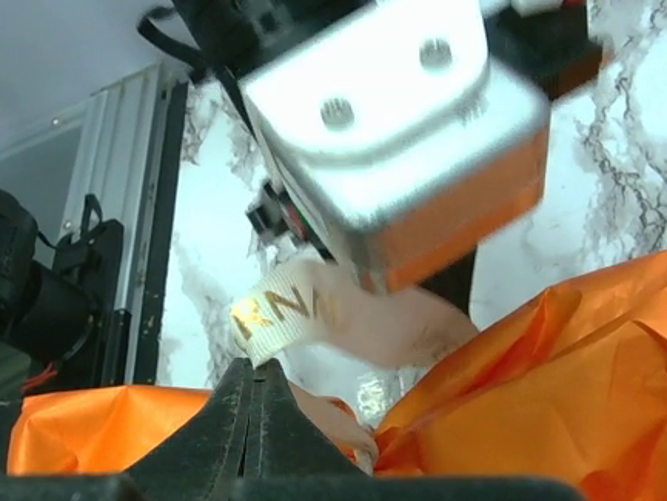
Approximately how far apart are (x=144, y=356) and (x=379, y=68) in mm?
362

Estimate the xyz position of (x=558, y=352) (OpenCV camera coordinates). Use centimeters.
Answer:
(7.0, 3.2, 19.3)

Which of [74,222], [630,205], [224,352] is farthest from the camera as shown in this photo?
[74,222]

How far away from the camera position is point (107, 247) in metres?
0.491

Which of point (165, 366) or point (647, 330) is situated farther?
point (165, 366)

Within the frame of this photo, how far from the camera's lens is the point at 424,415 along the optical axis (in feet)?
0.608

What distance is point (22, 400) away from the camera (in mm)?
443

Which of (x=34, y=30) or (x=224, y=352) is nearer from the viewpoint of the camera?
(x=224, y=352)

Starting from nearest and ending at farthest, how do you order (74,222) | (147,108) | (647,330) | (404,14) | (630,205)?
(404,14) < (647,330) < (630,205) < (74,222) < (147,108)

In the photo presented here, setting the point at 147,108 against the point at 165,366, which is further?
the point at 147,108

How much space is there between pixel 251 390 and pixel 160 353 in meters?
0.322

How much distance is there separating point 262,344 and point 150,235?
1.241 ft

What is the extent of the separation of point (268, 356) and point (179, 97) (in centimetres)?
48.6

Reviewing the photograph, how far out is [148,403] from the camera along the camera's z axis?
18.0 cm

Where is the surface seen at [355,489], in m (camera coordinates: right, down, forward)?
(0.001, 0.013, 0.033)

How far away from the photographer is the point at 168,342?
1.373ft

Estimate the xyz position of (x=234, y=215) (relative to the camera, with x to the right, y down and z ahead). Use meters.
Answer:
(-0.075, -0.026, 0.456)

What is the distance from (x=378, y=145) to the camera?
0.337 feet

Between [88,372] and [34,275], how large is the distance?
0.080 meters

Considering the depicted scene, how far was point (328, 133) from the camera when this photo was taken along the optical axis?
0.350ft

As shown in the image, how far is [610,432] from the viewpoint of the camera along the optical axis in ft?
0.554

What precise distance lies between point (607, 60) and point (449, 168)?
0.344 metres

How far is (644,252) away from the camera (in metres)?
0.323
